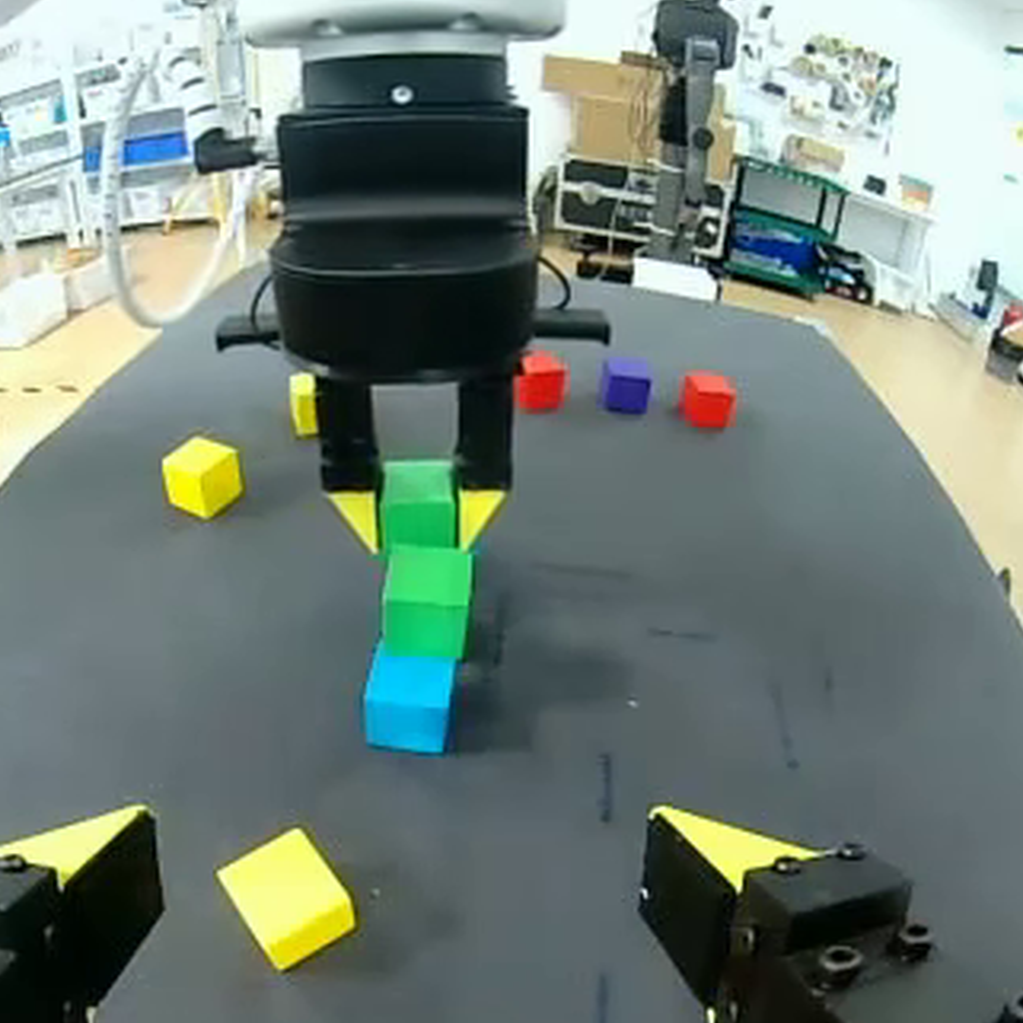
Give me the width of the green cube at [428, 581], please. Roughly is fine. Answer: A grasp on the green cube at [428, 581] requires a jaw opening of about 0.03 m.
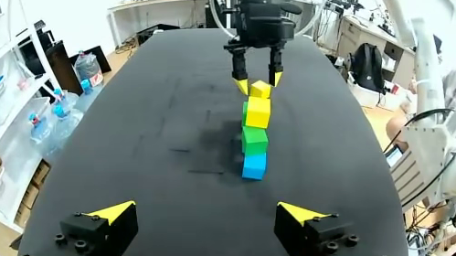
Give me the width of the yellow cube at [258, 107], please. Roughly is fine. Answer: A grasp on the yellow cube at [258, 107] requires a jaw opening of about 0.03 m.
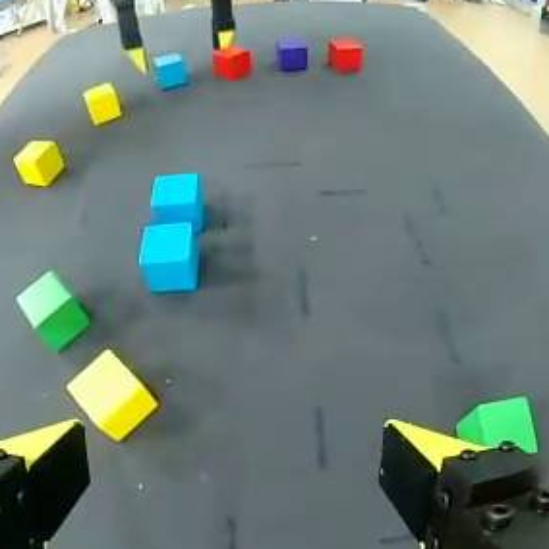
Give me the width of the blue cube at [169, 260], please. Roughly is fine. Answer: A grasp on the blue cube at [169, 260] requires a jaw opening of about 0.03 m.
